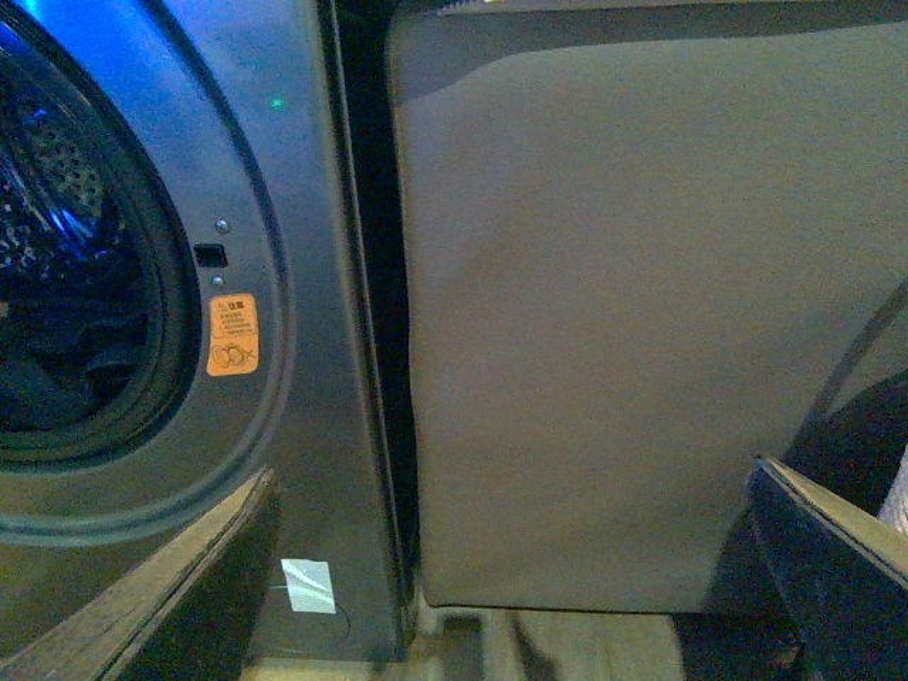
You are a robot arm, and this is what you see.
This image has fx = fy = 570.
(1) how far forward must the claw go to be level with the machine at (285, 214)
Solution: About 8.7 in.
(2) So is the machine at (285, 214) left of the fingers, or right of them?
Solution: Left.
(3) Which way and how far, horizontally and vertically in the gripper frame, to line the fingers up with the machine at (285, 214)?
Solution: Left 3.9 in, down 0.8 in.
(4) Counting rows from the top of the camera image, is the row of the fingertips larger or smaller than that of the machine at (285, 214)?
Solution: Larger.
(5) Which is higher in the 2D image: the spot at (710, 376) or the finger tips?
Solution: The spot at (710, 376).
